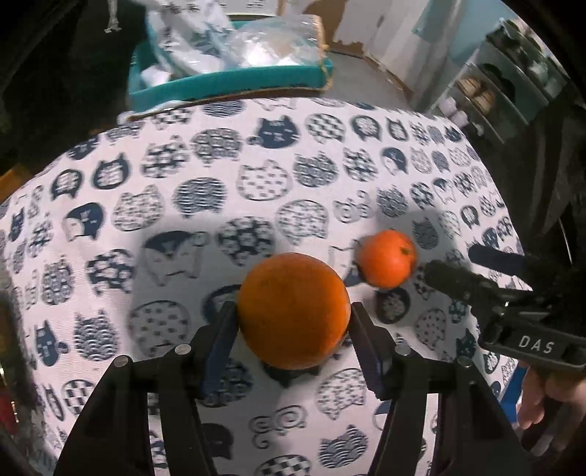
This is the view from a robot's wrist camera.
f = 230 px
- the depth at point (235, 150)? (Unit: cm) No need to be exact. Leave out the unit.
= 17
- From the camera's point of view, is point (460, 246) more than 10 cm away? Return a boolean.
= true
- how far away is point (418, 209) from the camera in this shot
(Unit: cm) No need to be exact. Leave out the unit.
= 22
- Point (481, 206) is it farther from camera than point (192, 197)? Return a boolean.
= true
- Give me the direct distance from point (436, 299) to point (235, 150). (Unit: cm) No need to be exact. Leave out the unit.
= 23
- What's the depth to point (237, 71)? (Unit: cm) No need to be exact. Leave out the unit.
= 25
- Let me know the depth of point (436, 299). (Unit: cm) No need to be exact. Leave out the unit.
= 18
